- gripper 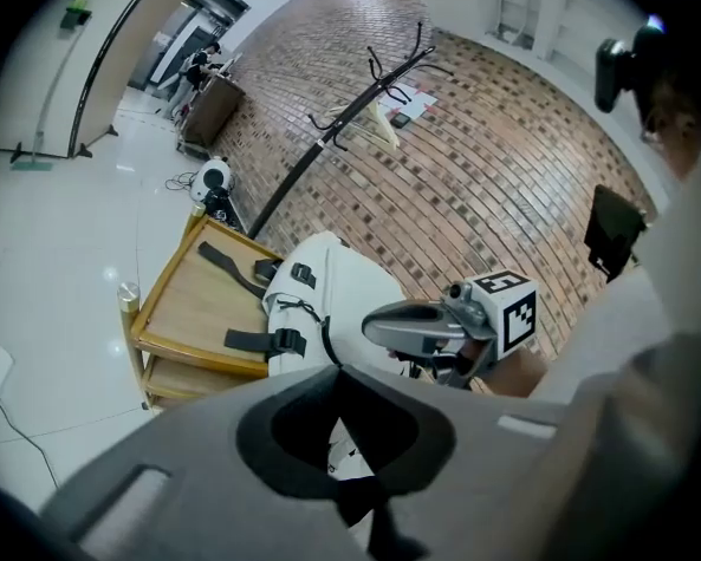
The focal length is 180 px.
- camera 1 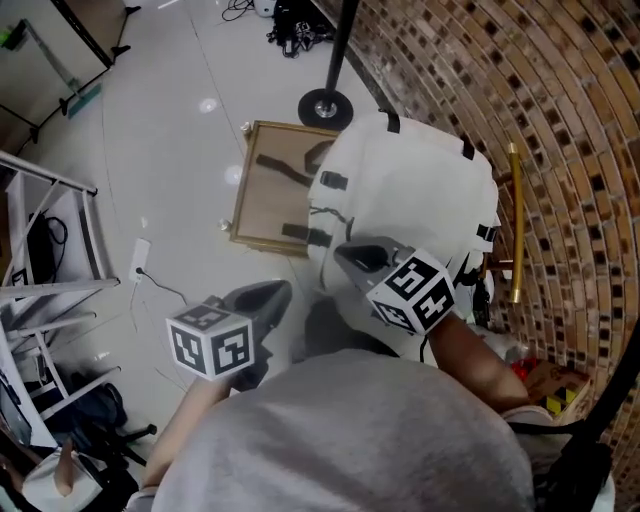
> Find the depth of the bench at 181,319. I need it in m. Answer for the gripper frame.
0.168
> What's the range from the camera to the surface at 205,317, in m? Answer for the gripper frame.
0.199
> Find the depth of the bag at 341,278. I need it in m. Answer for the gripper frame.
0.336
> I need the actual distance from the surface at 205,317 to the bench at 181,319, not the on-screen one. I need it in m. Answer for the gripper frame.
0.033
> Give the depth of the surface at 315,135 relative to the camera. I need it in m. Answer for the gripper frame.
1.019
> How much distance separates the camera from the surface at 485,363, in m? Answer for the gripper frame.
0.150
